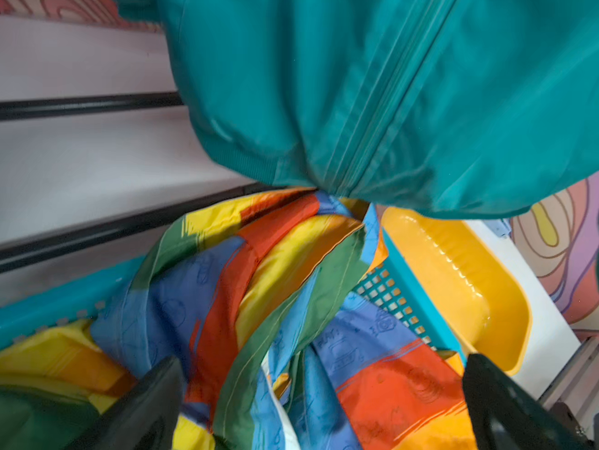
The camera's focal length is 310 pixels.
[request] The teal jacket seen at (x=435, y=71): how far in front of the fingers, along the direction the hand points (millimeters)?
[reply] 99 millimeters
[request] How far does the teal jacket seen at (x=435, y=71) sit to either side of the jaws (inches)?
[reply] Right by 2.2 inches
